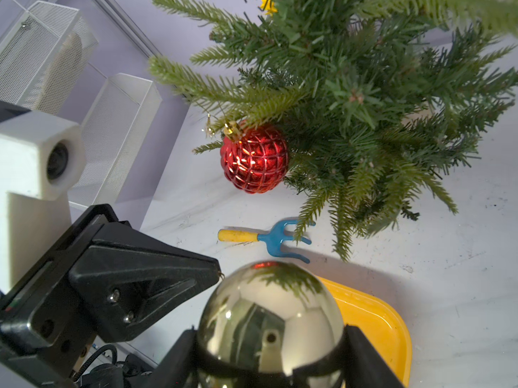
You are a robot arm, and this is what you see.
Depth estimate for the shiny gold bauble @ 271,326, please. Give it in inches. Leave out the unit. 3.1
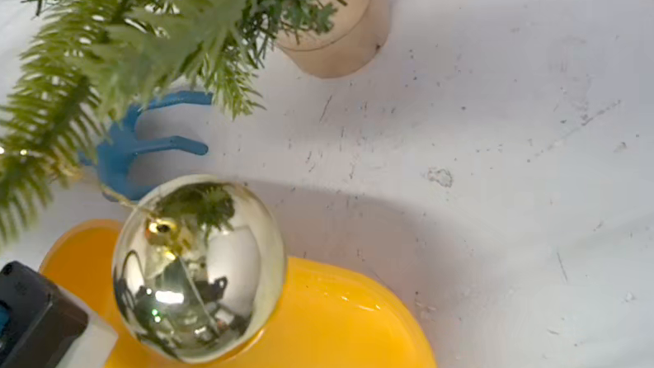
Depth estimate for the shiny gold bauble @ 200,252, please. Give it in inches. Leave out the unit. 7.3
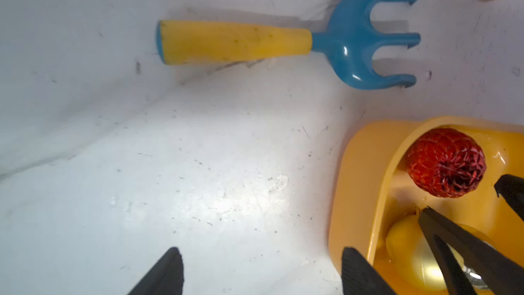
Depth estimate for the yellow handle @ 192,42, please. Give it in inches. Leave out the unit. 5.7
